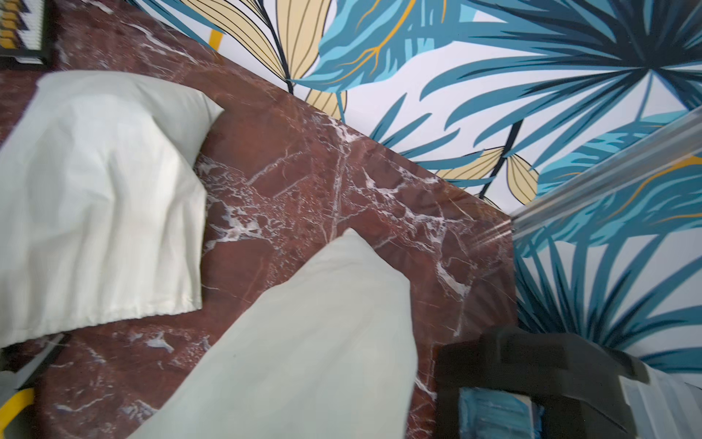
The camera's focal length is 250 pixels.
Estimate how far the point at column 58, row 375 lies from the point at column 79, row 334 in the physical scene.
A. 5.0 centimeters
B. 1.9 centimeters
C. 8.1 centimeters
D. 3.1 centimeters
D
Estimate how far the point at column 149, row 403 lies from the point at column 321, row 180 in the physical scene.
A. 31.1 centimeters
B. 20.7 centimeters
C. 13.8 centimeters
A
Estimate how far the point at column 478, row 258 lies from the point at column 229, row 93 in the physical scene.
A. 50.5 centimeters
B. 190.4 centimeters
C. 98.0 centimeters
D. 26.0 centimeters
A
